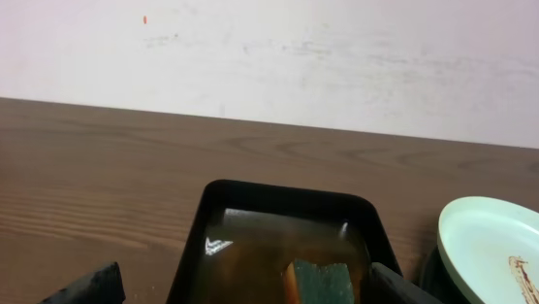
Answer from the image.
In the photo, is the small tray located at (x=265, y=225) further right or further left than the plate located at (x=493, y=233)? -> left
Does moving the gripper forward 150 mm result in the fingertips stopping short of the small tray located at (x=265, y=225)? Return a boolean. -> true
